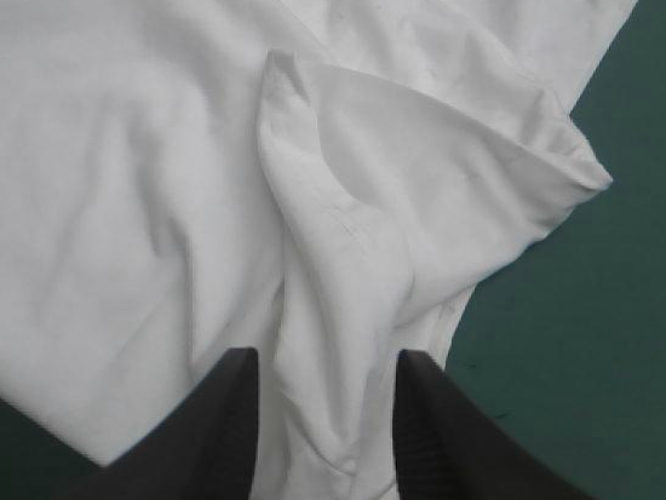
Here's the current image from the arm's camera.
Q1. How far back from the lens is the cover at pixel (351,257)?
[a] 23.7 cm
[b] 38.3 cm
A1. [a]

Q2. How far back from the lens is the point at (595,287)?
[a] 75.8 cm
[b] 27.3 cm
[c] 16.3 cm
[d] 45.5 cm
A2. [b]

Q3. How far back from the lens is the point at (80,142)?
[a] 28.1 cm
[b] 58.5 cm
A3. [a]

